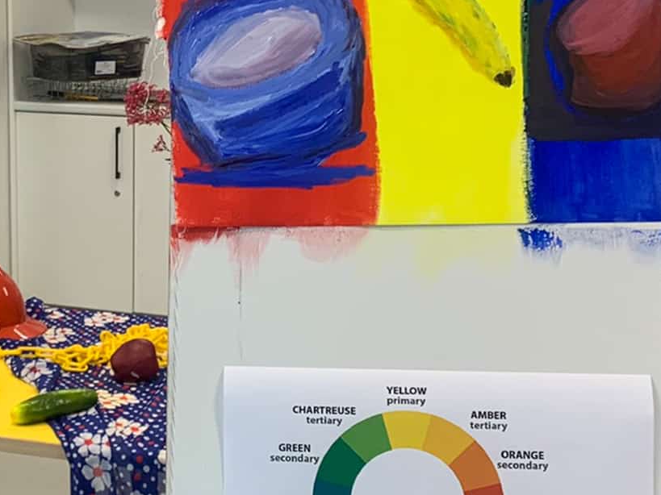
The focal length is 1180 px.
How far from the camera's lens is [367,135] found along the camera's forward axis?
3.49 ft

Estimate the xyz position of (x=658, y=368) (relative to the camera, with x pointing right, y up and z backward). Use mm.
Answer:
(282, -105, -1039)

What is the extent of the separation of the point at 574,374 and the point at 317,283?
0.77ft

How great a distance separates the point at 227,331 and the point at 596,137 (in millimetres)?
366

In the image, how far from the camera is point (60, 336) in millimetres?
2039

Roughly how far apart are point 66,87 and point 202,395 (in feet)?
10.1

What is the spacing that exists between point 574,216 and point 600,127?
8 cm

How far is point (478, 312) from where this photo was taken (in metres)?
1.05

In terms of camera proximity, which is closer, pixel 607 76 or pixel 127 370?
pixel 607 76

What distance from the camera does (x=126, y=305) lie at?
13.0 feet

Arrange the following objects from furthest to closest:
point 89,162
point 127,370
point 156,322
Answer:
point 89,162, point 156,322, point 127,370

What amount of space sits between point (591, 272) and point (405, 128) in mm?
205

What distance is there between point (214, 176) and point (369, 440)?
27 cm

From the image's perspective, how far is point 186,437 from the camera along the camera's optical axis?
3.39 ft

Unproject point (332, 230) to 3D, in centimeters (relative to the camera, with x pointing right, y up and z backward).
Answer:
(0, 2, -106)

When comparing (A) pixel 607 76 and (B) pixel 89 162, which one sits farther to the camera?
(B) pixel 89 162

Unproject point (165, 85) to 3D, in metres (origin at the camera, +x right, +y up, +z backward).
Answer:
(-0.18, 0.18, -1.28)

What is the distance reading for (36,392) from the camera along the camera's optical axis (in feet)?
5.83

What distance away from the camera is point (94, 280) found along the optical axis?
3.97 meters

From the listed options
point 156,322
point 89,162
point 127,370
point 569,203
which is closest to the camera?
point 569,203

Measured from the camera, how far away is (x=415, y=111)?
3.50 ft

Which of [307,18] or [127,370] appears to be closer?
[307,18]

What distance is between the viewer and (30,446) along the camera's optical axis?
1.59 m
